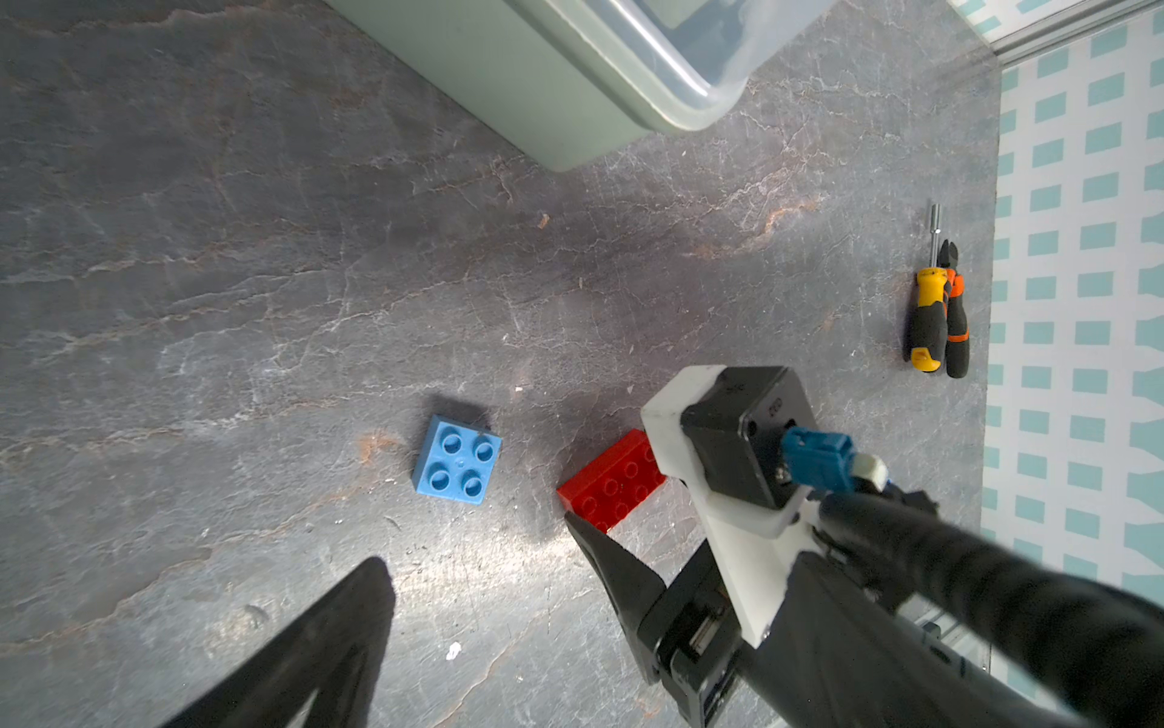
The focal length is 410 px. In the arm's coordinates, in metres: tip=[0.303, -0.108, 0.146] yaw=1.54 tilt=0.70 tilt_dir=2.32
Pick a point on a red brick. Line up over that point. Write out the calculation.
Red brick: pixel (613, 488)
Spot straight below the gripper: (462, 467)
Gap right in the picture: about 0.087 m
Gap up in the picture: about -0.023 m
Picture right, in the arm's axes = (cos(yaw), sin(yaw)) = (cos(1.54), sin(1.54)) = (0.031, 1.000)
Picture up, in the arm's axes = (-sin(yaw), cos(yaw)) = (-1.000, 0.031)
Move = gap right * picture right + gap up * picture up = 0.087 * (0.031, 1.000) + (-0.023) * (-1.000, 0.031) = (0.026, 0.086) m
Target = tip + move = (0.303, -0.108) + (0.026, 0.086) = (0.329, -0.022) m
Distance to move = sqrt(0.026^2 + 0.086^2) = 0.090 m
Already lined up (within 0.02 m)? 0.090 >= 0.02, so no
